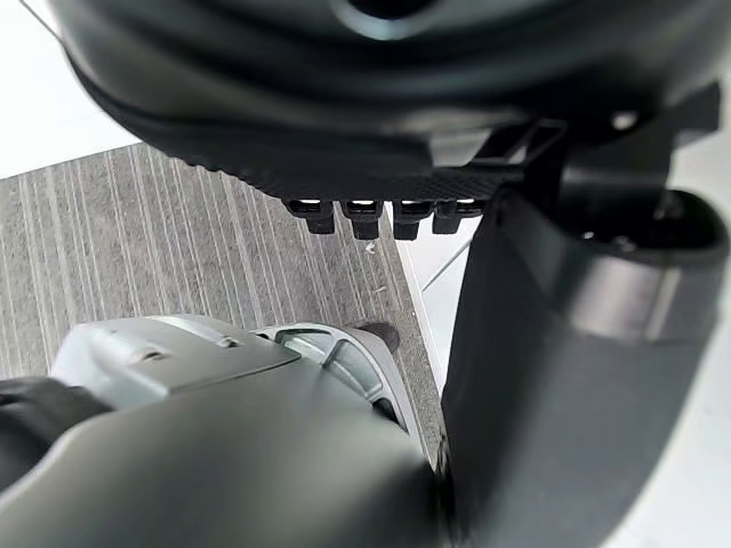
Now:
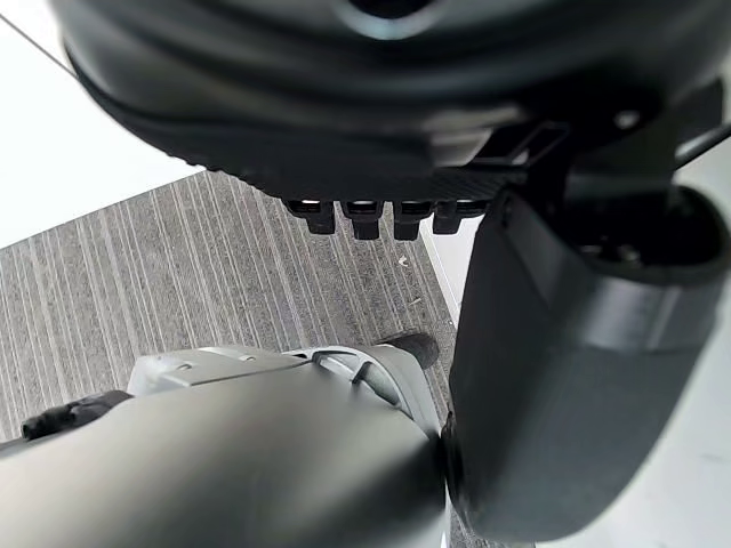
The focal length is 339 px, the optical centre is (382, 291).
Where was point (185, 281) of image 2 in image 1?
[135, 250]
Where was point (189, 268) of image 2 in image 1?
[140, 237]
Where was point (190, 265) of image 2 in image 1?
[142, 234]
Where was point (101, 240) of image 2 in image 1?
[45, 199]
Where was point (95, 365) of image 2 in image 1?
[25, 335]
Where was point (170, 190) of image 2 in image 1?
[128, 152]
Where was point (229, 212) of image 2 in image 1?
[190, 182]
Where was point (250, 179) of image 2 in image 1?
on the gripper
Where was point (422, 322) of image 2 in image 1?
[385, 311]
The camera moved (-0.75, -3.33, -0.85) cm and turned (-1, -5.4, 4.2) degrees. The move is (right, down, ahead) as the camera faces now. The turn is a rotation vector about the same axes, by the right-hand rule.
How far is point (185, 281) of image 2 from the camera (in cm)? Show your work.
In image 1: (135, 250)
Lens distortion: small
Corrected for the turn = (135, 250) rotated by (1, 5.4, -4.2) degrees = (178, 263)
Disparity in y = 263 − 281 = -18 px
Pixels from centre = 263 − 291 = -28 px
Depth = (focal length × move down − pixels from centre × move ahead) / disparity = (339 × (-3.33) − (-28) × (-0.85)) / (-18) = (-1128.87 − 23.8) / (-18) = -1152.67 / (-18) = 64.0 cm
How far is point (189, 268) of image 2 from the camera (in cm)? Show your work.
In image 1: (140, 237)
Lens distortion: small
Corrected for the turn = (140, 237) rotated by (1, 5.4, -4.2) degrees = (182, 250)
Disparity in y = 250 − 268 = -18 px
Pixels from centre = 250 − 291 = -41 px
Depth = (focal length × move down − pixels from centre × move ahead) / disparity = (339 × (-3.33) − (-41) × (-0.85)) / (-18) = (-1128.87 − 34.85) / (-18) = -1163.72 / (-18) = 64.7 cm
